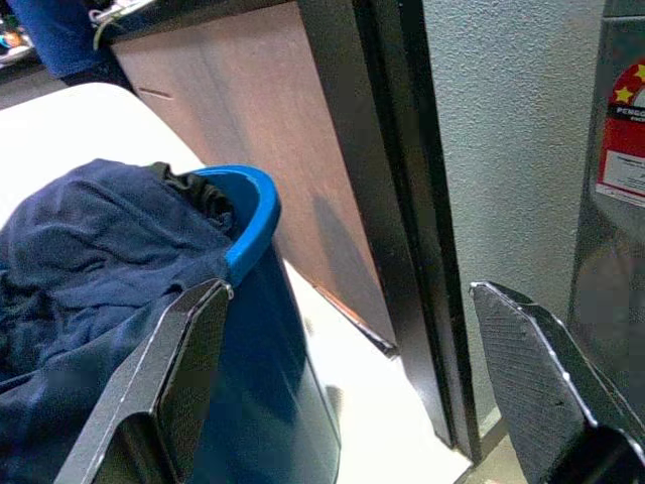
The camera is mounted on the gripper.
Operator: Compute the depth of the surface at column 621, row 461 in camera coordinates.
Robot: Approximately 6.4 cm.
Operator: Say the depth of the surface at column 185, row 433.
Robot: Approximately 7.7 cm.
Operator: Guess how far the surface at column 548, row 58 is from the lens.
Robot: Approximately 44.1 cm.
Operator: Depth-wise, the blue bucket at pixel column 257, row 216 or the surface at column 161, row 320: which comes first?
Robot: The surface at column 161, row 320.
